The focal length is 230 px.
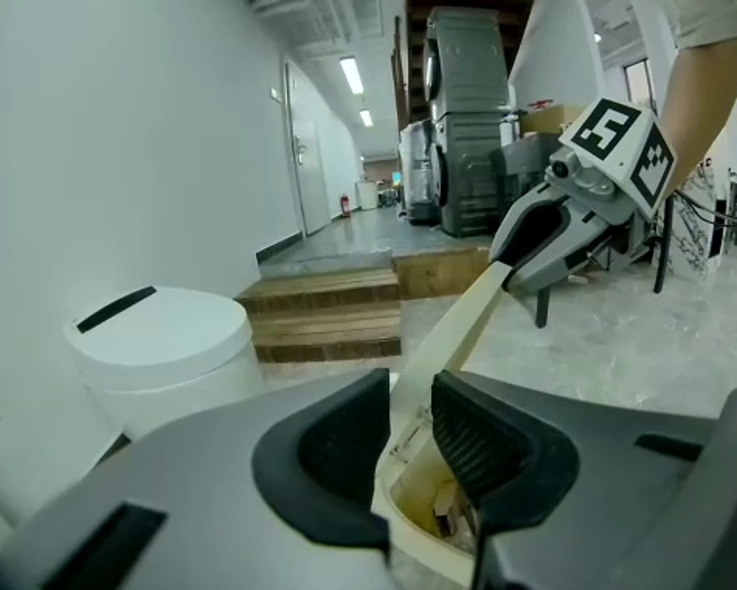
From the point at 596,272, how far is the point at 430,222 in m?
1.658

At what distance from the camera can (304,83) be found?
247.2cm

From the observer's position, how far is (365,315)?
1.248 m

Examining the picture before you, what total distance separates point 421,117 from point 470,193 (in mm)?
2088

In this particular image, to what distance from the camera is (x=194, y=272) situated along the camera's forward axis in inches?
45.39

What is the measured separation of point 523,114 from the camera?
157.1 centimetres

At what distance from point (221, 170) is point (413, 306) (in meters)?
1.525

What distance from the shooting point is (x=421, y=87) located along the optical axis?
219.9 cm

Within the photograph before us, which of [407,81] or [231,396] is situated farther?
[407,81]

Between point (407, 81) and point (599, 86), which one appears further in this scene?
point (407, 81)

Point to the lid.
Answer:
[463,317]

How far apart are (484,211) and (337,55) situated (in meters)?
3.028

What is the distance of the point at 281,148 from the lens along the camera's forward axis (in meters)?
2.110

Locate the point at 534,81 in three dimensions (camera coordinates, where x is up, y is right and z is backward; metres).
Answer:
(2.408, 1.819, -1.587)

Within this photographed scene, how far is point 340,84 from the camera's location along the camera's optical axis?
311.2 centimetres

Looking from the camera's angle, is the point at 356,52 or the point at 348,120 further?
the point at 348,120

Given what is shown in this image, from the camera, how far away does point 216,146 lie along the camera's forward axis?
4.027 ft

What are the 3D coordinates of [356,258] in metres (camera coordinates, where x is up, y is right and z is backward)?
(0.255, -0.091, -1.657)
